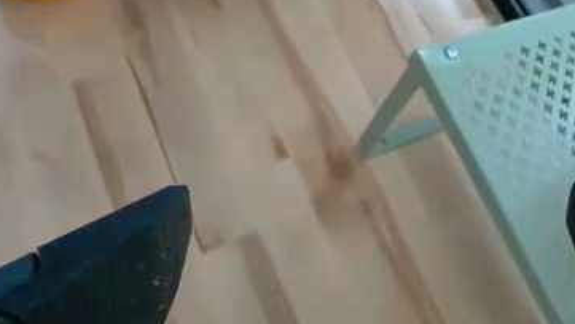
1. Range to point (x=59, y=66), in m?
0.400 m
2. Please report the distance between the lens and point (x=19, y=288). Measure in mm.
71 mm
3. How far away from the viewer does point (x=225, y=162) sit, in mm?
399 mm
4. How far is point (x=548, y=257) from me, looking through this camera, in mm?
269 mm
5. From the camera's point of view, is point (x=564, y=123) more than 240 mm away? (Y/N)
Y
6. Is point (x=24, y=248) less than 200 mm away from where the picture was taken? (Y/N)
N
